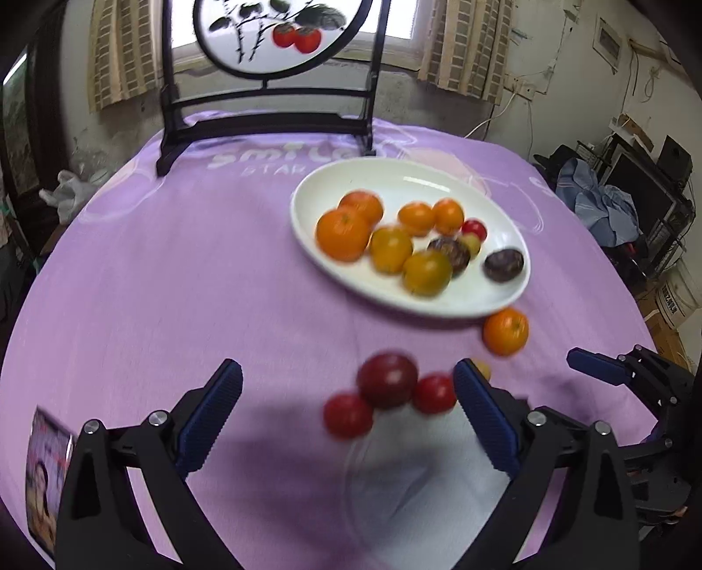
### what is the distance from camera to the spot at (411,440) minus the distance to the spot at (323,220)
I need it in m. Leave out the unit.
-0.062

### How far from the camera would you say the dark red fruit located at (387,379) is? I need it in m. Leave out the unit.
0.150

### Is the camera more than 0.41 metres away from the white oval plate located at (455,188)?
no

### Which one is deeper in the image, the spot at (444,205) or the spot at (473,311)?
spot at (444,205)

